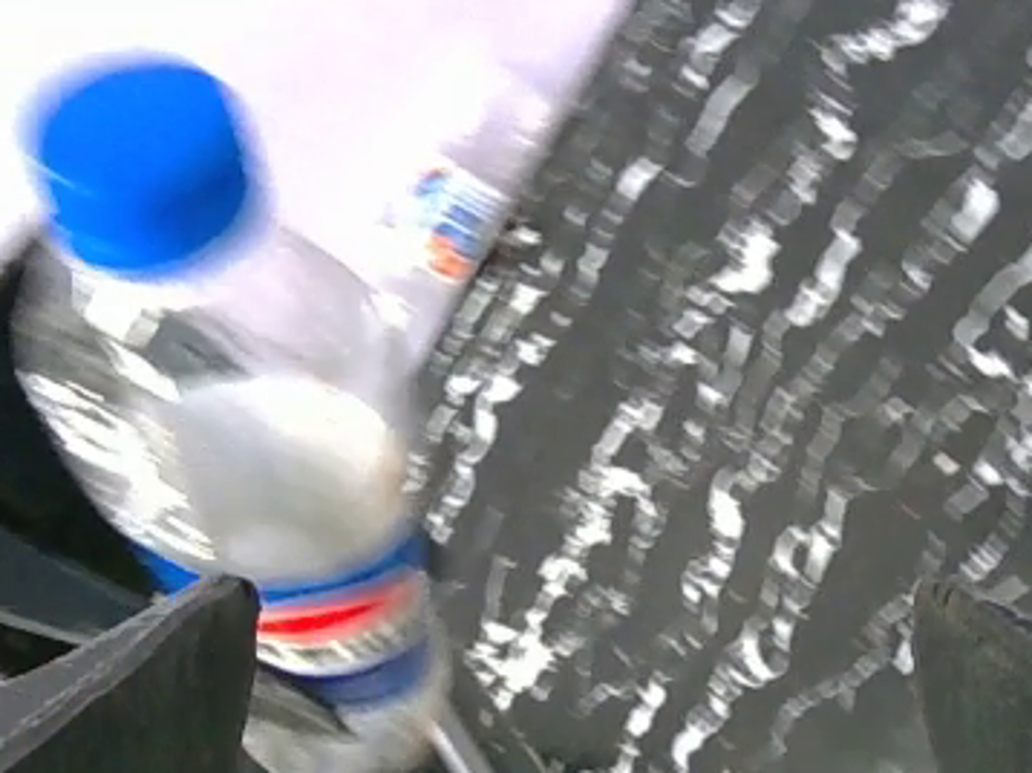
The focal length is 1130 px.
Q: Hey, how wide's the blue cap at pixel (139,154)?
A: 0.026m
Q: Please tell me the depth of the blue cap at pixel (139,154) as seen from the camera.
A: 0.151m
